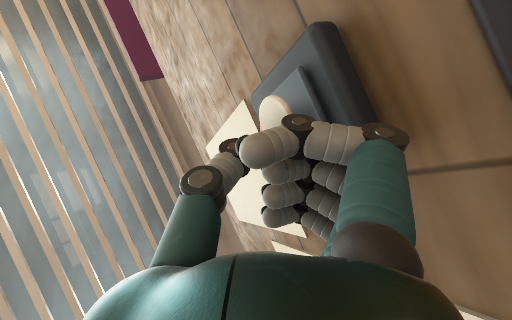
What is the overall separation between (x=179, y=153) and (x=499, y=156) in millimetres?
1194

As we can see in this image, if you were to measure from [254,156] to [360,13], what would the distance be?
0.128 meters

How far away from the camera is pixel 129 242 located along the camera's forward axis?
930 millimetres

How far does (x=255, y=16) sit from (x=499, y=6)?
180mm

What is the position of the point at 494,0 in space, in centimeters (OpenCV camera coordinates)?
(9.9, -6.6, 7.8)

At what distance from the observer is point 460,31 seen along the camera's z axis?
94 mm

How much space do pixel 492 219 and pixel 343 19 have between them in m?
0.156

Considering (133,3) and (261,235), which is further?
(133,3)

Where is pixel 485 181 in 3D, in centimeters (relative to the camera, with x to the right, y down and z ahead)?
(12.9, 1.2, 10.6)

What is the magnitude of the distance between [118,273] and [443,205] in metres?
1.199

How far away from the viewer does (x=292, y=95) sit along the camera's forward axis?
6.02 inches

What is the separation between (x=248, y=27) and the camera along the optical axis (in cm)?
21.3

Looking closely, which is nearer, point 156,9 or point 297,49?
point 297,49

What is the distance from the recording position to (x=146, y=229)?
3.182 feet

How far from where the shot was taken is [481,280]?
0.125 m

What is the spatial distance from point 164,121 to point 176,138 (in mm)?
152

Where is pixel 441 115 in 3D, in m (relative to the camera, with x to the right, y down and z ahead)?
(0.109, -0.026, 0.111)

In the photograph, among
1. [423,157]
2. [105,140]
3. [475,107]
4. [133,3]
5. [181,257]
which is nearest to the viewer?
[181,257]

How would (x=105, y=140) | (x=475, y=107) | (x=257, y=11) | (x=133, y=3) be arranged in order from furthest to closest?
1. (x=105, y=140)
2. (x=133, y=3)
3. (x=257, y=11)
4. (x=475, y=107)

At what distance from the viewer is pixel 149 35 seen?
563 millimetres

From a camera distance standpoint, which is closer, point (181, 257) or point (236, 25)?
point (181, 257)

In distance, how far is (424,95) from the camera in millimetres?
114

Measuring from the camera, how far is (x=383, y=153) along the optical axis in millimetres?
64
